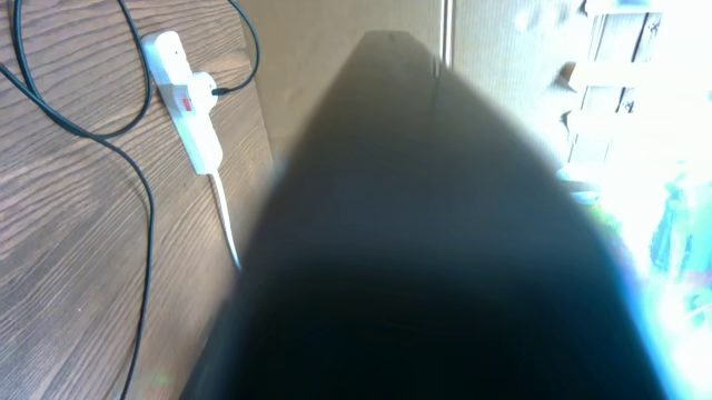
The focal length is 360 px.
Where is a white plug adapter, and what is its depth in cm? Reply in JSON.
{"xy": [186, 88], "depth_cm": 47.0}
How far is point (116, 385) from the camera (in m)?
0.388
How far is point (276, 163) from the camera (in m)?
0.946
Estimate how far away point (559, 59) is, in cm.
77.0
